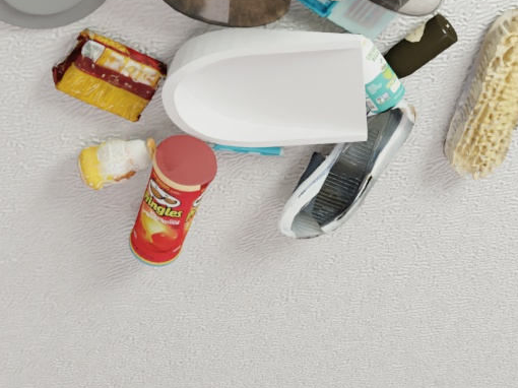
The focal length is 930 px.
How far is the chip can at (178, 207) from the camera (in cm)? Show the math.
Opposite edges: (192, 136), (155, 265)
Real size across the line of sight: about 18.8 cm
Size in pixels = sqrt((192 - 155)^2 + (265 - 136)^2) = 134 px
Distance = focal length * real size / size in pixels = 930 * 18.8 / 134 = 130.5 cm
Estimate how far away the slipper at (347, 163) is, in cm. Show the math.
Opposite edges: (402, 101), (306, 238)
Real size across the line of sight: about 24.2 cm
Size in pixels = sqrt((402 - 306)^2 + (238 - 101)^2) = 167 px
Distance = focal length * real size / size in pixels = 930 * 24.2 / 167 = 134.8 cm
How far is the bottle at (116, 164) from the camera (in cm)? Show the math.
Opposite edges: (80, 172), (155, 147)
Real size across the line of sight: about 11.1 cm
Size in pixels = sqrt((155 - 80)^2 + (172 - 147)^2) = 79 px
Distance = focal length * real size / size in pixels = 930 * 11.1 / 79 = 130.7 cm
